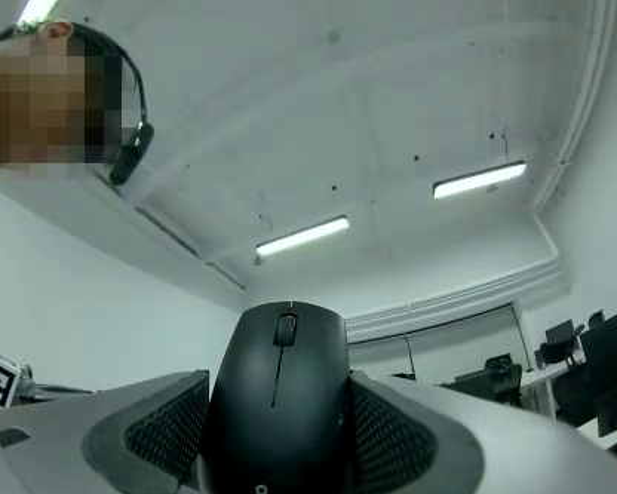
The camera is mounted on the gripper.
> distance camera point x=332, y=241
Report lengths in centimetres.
about 373 centimetres
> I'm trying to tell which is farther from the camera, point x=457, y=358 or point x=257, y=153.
point x=457, y=358
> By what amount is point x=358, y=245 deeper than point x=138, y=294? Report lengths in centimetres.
about 179 centimetres
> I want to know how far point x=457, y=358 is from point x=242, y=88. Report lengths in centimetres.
about 437 centimetres
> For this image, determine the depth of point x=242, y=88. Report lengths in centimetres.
about 179 centimetres
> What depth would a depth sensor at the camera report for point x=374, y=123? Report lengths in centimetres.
about 224 centimetres
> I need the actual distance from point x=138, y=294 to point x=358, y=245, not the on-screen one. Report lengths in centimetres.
about 337 centimetres
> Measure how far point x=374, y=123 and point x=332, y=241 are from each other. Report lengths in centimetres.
about 195 centimetres
